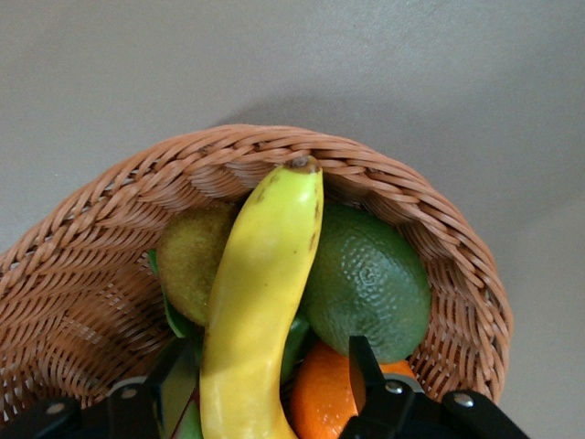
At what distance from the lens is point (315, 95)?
0.664ft

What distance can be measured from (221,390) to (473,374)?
0.125 meters

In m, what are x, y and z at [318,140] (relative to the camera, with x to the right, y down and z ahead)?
(0.010, -0.033, 0.144)

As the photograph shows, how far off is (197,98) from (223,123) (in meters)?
0.020

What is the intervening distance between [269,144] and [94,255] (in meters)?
0.121

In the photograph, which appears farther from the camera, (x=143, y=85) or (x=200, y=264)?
(x=143, y=85)

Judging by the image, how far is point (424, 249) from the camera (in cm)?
17.6

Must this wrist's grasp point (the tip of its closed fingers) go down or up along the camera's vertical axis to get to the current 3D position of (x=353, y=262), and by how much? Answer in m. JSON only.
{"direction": "up", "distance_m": 0.042}

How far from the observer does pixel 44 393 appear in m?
0.238

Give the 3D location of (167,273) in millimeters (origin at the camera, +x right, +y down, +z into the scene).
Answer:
(-63, 26, 174)

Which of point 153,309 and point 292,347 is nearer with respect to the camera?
point 292,347

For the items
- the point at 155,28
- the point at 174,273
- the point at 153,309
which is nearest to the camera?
the point at 174,273

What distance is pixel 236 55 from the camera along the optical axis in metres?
0.198

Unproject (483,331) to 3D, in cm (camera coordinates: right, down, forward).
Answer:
(8.9, 5.2, 16.5)

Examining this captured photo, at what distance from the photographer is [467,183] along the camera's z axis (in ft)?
0.704

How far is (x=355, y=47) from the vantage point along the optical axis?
0.640ft

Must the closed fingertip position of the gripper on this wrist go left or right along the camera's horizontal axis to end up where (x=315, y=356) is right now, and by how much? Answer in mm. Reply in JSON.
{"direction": "right", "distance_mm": 22}

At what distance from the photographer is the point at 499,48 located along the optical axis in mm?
194

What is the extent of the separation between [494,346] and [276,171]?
13.5cm

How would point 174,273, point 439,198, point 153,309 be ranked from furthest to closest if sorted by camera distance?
1. point 153,309
2. point 174,273
3. point 439,198

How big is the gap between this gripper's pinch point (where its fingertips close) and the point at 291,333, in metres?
0.018

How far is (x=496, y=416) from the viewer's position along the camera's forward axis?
0.095 metres

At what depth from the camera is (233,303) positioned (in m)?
0.138

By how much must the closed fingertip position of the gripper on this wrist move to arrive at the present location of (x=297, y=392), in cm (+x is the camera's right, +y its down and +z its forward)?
(1.2, 3.1, 2.2)

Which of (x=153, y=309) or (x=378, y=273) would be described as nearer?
(x=378, y=273)

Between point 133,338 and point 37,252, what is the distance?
9.7 cm

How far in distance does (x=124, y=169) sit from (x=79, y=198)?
0.090 feet
